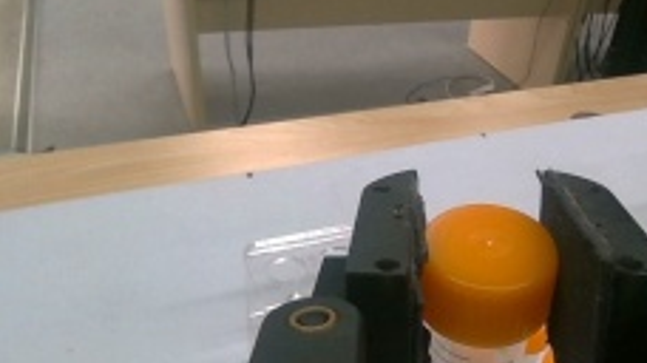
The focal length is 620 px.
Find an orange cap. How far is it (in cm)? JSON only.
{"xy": [495, 259], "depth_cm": 9.5}
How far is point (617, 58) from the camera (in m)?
1.650
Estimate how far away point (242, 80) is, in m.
1.861
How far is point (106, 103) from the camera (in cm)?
190.8
